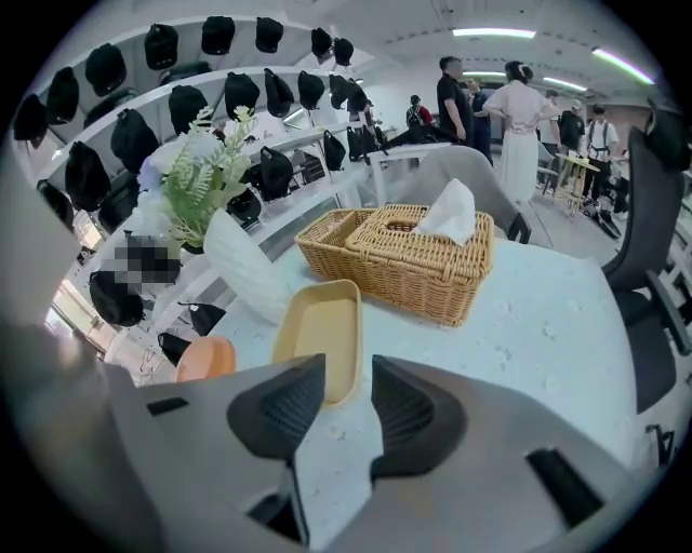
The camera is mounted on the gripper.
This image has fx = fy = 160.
Which is the more faraway one, the spot at pixel [337, 174] or the spot at pixel [411, 206]?

The spot at pixel [337, 174].

Which is the more faraway one, the spot at pixel [345, 382] or the spot at pixel [209, 285]?

The spot at pixel [209, 285].

Which is the more faraway one, the spot at pixel [426, 338] or the spot at pixel [356, 157]?

The spot at pixel [356, 157].

What's the depth of the spot at pixel [436, 340] in this frame?

Approx. 0.189 m.

How much is the distance from the spot at pixel [426, 338] to the spot at pixel [436, 340]?

Approx. 0.013 m.

